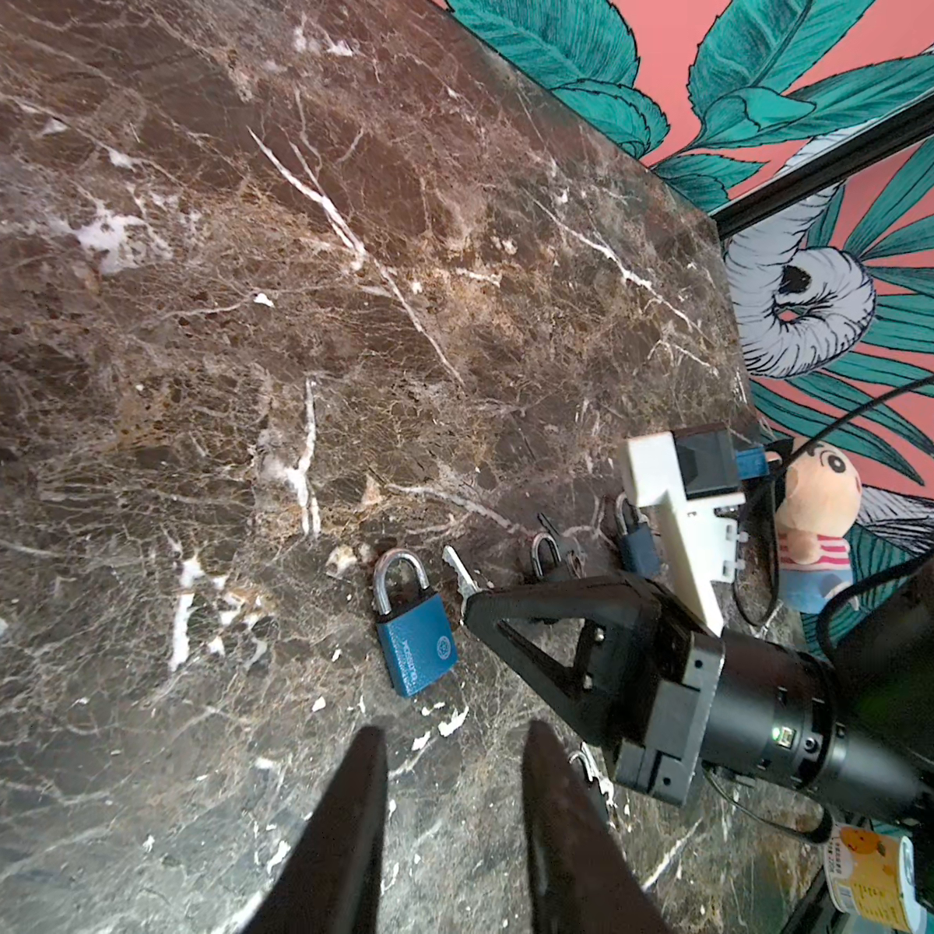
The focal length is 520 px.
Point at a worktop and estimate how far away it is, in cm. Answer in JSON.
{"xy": [121, 364], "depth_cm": 20.7}
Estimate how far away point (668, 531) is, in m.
0.241
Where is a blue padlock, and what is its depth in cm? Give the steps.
Position in the image: (415, 647)
Edge pixels: (376, 630), (445, 609)
Size in pixels = sqrt((445 - 376)^2 + (630 - 609)^2) = 72 px
Actual size: about 3.7 cm
Distance = focal length * actual size / size in pixels = 520 * 3.7 / 72 = 26.7 cm
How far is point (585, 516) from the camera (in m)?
0.387
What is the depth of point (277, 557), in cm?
23.1
